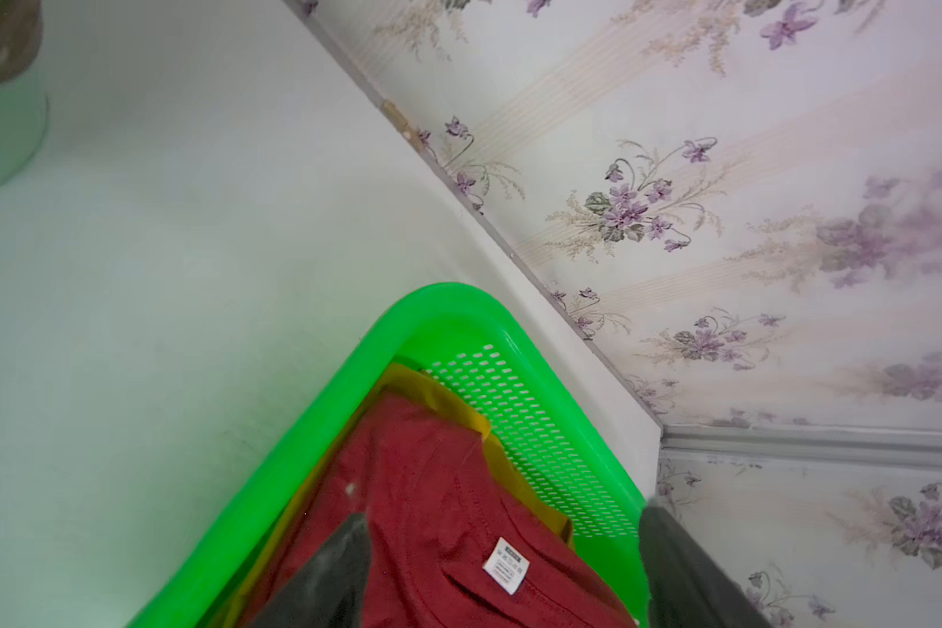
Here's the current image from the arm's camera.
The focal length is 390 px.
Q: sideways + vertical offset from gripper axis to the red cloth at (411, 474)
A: Left 5.9 cm, then down 9.9 cm.
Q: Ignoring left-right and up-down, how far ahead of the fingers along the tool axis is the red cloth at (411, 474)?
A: 10.2 cm.
